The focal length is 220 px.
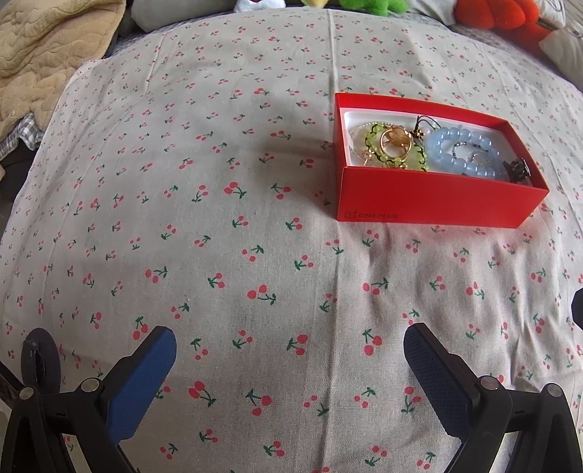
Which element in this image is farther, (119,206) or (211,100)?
(211,100)

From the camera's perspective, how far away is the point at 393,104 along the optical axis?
19.9 centimetres

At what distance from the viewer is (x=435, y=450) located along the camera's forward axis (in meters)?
0.11

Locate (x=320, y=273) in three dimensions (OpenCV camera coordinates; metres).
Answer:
(0.019, 0.019, 0.180)

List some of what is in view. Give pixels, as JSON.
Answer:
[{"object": "green beaded ring", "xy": [396, 151]}, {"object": "blue bead bracelet", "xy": [461, 155]}]

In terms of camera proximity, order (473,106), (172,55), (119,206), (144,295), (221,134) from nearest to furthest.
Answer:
(144,295), (119,206), (221,134), (473,106), (172,55)

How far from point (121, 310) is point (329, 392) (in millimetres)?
159

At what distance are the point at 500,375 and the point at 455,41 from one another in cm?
52.0

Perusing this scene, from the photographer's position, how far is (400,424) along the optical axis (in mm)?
126

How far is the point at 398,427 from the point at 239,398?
9.8 cm

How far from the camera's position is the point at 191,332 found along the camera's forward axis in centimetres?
16.5

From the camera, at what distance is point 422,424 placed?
0.12m

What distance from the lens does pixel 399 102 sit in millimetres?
196

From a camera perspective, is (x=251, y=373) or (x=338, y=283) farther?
(x=338, y=283)

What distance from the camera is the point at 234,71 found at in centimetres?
31.6

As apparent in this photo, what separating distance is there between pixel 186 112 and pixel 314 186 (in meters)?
0.19

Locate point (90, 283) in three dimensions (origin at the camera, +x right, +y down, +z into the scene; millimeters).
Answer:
(-175, 33, 186)

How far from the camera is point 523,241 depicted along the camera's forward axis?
0.584 feet
